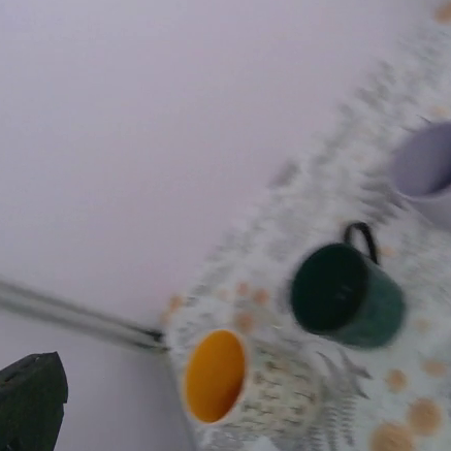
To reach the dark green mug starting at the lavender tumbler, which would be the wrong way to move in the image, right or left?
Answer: right
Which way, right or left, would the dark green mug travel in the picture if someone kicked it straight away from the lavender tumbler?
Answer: left
